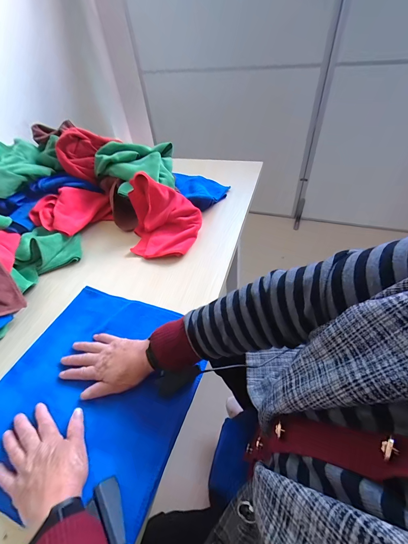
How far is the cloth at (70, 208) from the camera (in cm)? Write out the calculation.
Edges: (35, 225), (108, 195)
Actual span ≈ 23.5 cm
Apparent span = √((108 - 35)² + (225 - 195)²) = 79 px
Focal length ≈ 250 px
Depth = focal length · actual span / apparent span = 250 · 23.5 / 79 = 74.4 cm
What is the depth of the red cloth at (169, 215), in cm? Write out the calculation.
Edges: (146, 174), (146, 259)
Actual span ≈ 22.5 cm
Apparent span = 259 - 174 = 85 px
Depth = focal length · actual span / apparent span = 250 · 22.5 / 85 = 66.2 cm
